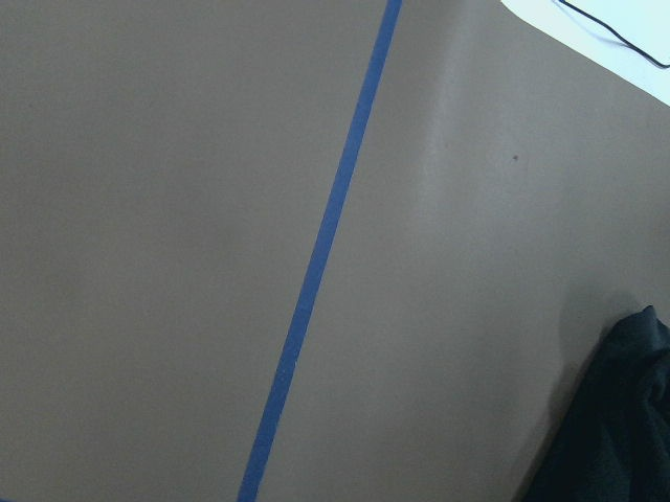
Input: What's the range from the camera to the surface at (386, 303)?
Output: 0.300m
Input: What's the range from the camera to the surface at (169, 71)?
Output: 0.279m
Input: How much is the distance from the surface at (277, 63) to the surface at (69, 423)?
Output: 0.231m
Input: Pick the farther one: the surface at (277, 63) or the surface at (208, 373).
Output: The surface at (277, 63)
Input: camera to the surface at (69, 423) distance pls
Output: 0.233m
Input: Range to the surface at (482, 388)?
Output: 0.312m
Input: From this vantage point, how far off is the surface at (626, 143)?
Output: 0.397m
